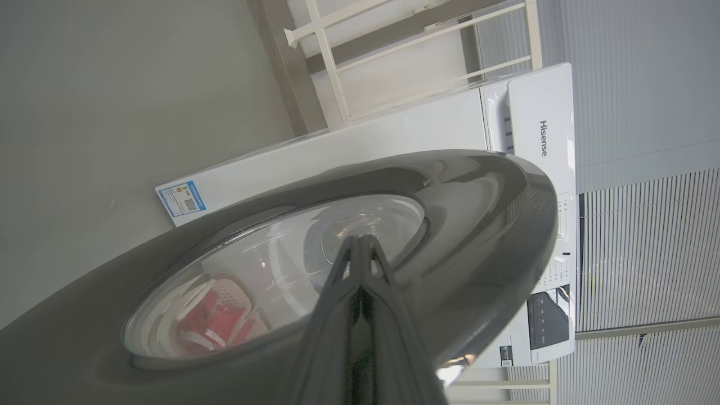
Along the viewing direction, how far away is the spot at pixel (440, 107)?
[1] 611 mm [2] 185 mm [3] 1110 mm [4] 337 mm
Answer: 4
